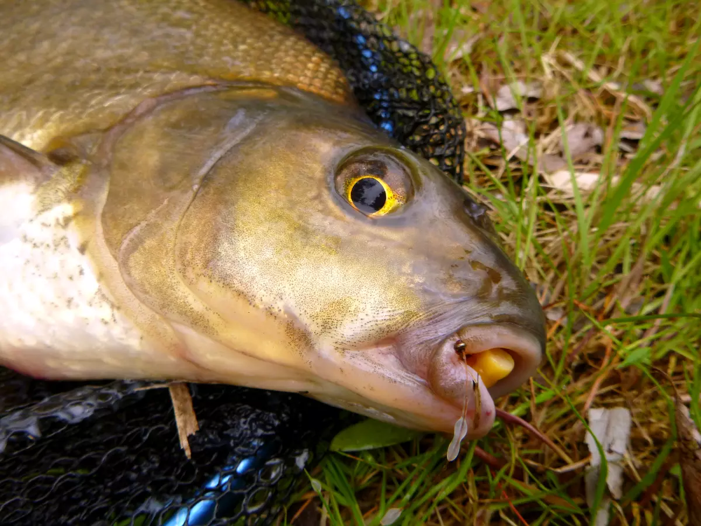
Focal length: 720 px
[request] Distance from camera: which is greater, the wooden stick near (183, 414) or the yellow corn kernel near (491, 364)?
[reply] the wooden stick
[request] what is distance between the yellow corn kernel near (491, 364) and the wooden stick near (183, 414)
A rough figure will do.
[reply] 3in
